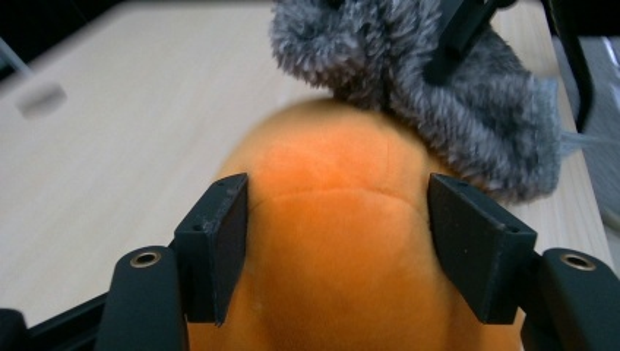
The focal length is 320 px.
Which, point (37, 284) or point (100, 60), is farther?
point (100, 60)

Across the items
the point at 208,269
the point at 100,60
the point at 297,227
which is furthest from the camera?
the point at 100,60

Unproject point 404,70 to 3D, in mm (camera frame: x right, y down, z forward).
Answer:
(31, -34, 103)

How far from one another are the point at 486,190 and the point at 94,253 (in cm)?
23.7

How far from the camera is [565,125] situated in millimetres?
228

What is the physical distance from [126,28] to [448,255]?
1.770 ft

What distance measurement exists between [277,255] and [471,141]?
0.236ft

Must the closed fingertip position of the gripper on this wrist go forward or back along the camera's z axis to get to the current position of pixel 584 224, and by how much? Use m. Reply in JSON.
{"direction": "forward", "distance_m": 0.066}

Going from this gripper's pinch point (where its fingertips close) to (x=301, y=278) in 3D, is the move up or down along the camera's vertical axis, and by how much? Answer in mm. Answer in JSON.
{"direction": "down", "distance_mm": 20}

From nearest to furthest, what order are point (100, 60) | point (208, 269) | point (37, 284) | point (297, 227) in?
point (208, 269), point (297, 227), point (37, 284), point (100, 60)

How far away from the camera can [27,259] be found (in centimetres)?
21.9

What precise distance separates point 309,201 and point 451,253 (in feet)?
0.13

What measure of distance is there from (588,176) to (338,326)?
0.21 metres

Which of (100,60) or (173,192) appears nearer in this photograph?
(173,192)

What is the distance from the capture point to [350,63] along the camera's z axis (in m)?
0.10

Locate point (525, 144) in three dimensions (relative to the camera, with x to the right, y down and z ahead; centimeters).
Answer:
(6.8, -1.0, 10.0)

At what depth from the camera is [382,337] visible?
0.08 m

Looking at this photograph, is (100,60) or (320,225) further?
(100,60)

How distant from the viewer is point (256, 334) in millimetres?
89

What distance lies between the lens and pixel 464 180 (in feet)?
0.30

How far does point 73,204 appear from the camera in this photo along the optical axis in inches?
9.71

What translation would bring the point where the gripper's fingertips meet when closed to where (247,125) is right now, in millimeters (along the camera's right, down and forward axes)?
(-64, -52, 163)

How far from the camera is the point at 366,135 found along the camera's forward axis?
91mm

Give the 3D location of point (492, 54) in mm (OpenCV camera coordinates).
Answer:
(63, -42, 108)

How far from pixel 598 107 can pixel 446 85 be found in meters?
1.37

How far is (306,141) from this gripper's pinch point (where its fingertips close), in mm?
29

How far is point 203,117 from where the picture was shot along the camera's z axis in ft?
0.96
